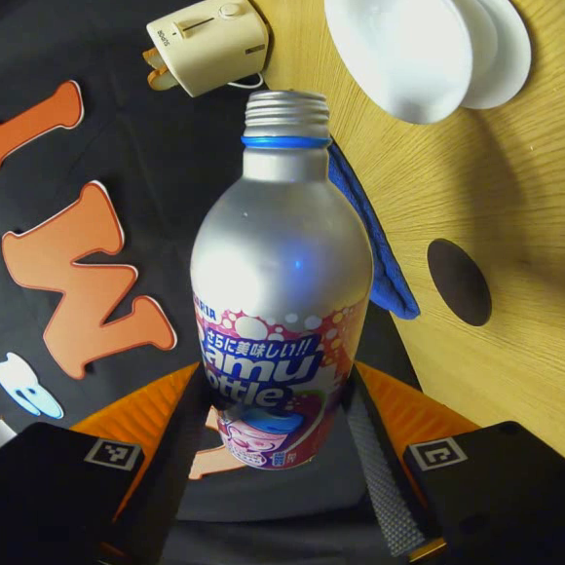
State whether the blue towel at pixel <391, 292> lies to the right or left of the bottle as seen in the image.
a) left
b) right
b)
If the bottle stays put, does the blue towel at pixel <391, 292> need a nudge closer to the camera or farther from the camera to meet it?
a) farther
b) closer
b)
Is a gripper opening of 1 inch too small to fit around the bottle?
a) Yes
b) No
a)
